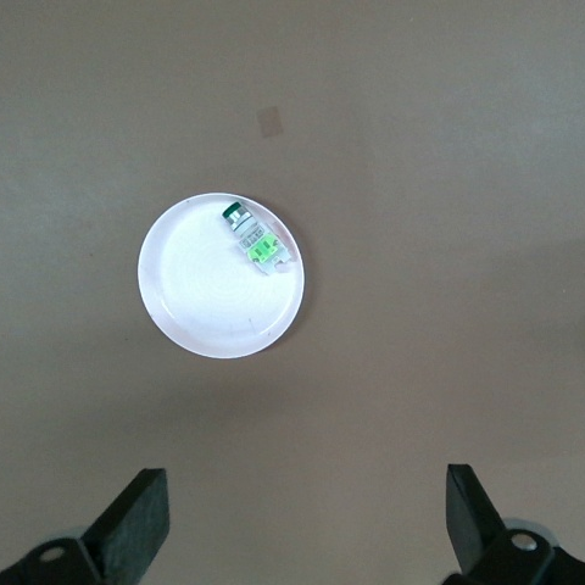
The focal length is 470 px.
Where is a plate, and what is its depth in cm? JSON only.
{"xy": [207, 297], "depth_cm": 54.5}
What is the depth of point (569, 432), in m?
0.56
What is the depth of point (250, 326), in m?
0.55
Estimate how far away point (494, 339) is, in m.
0.55
